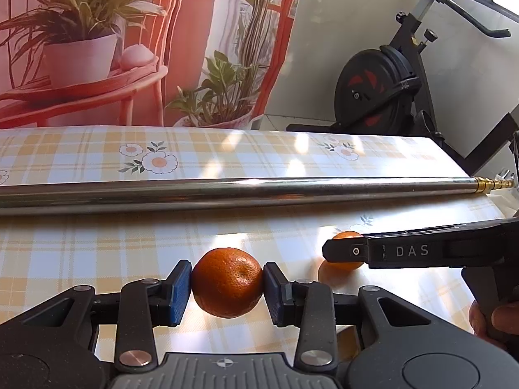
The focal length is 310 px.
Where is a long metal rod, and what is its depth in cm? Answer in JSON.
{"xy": [141, 196], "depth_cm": 24.9}
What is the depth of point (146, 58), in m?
0.56
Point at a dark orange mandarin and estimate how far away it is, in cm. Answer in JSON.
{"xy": [225, 279], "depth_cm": 12.6}
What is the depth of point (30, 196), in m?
0.22
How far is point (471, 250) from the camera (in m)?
0.13
